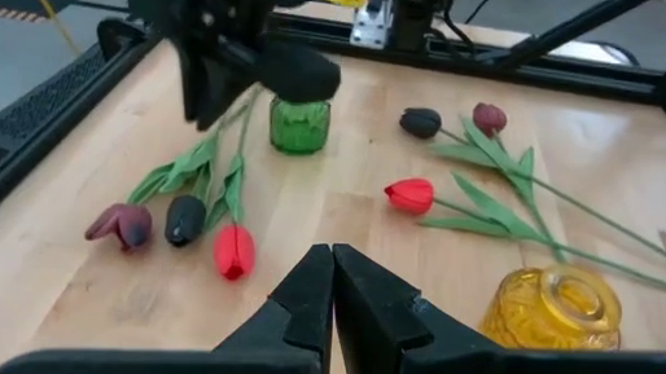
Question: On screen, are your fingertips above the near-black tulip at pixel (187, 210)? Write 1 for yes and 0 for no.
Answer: 0.

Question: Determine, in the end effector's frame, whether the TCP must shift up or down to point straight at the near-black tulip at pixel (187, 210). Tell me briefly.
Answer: Go down.

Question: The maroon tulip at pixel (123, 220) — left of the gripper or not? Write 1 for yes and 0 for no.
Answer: 1

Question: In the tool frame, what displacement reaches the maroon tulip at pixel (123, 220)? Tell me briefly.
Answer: Shift 0.155 m left, 0.086 m down and 0.233 m forward.

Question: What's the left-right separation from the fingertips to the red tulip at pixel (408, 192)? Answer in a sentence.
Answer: To line the gripper up with the red tulip at pixel (408, 192), it needs to move 0.100 m right.

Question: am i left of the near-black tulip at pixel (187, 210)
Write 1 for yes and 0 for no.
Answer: 0

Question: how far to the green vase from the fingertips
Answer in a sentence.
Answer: Measured at the fingertips, my distance to the green vase is 0.350 m.

